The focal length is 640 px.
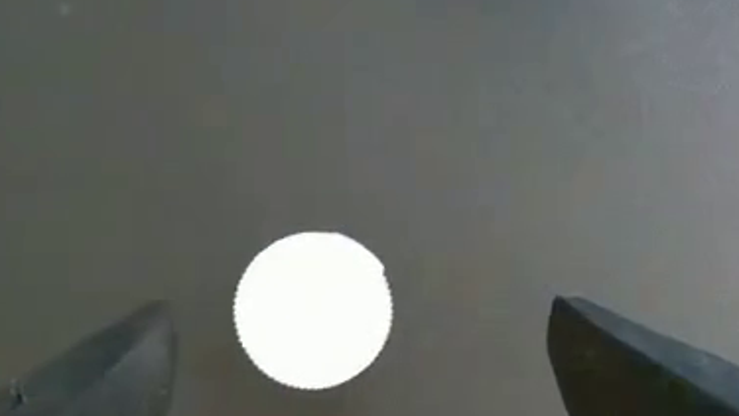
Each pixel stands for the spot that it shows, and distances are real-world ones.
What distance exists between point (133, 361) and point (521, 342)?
4.54 inches

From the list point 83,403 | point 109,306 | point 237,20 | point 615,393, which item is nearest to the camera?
point 83,403

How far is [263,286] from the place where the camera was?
0.11 metres

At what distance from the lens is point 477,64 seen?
0.19 m

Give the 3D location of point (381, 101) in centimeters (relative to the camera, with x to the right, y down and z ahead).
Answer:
(0.3, -3.0, 18.5)

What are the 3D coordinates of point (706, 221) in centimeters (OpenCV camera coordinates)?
(9.1, 0.4, 18.1)

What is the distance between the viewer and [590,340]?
3.76 inches

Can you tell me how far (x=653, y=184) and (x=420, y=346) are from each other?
7.9 cm

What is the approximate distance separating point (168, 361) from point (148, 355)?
0.44 inches

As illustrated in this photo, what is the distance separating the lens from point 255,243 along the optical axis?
17.3 cm

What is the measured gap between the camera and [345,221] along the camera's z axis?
0.18 meters

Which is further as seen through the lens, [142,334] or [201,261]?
[201,261]

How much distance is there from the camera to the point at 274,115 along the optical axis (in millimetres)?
183

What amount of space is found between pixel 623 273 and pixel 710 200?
0.03 meters

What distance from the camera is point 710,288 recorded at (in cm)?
17.7

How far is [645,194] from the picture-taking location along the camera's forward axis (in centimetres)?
18.2

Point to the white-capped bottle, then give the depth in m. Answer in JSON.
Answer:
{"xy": [312, 308], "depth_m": 0.108}
